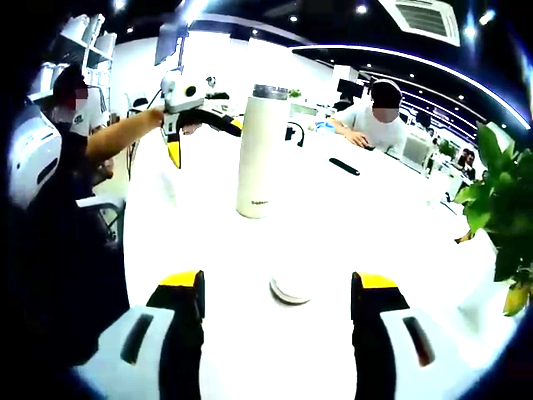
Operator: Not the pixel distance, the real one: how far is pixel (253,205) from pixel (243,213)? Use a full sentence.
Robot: In the real scene, pixel (253,205) and pixel (243,213) are separated by 2.7 cm, point to point.
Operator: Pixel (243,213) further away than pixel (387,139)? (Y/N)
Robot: N
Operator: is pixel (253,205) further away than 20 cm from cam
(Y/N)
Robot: Y
